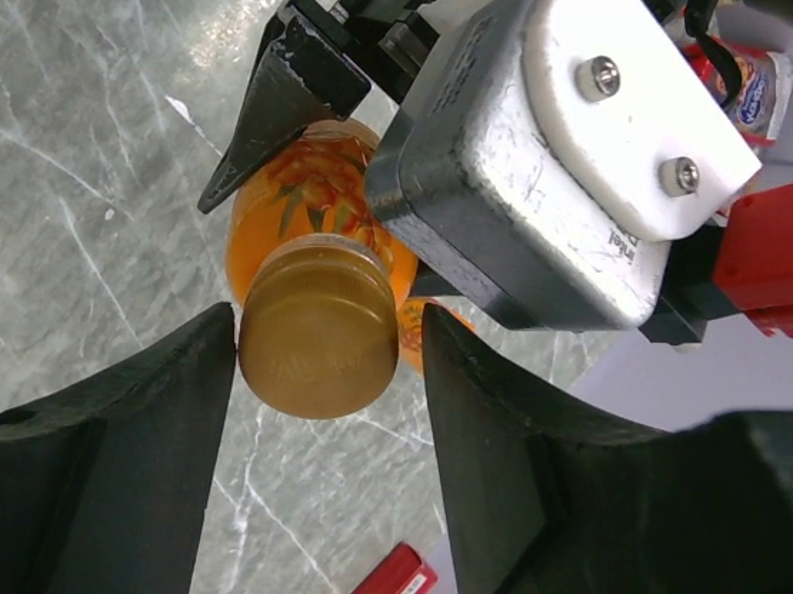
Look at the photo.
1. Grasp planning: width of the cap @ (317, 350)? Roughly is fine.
4 centimeters
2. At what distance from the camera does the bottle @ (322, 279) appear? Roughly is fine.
13 centimeters
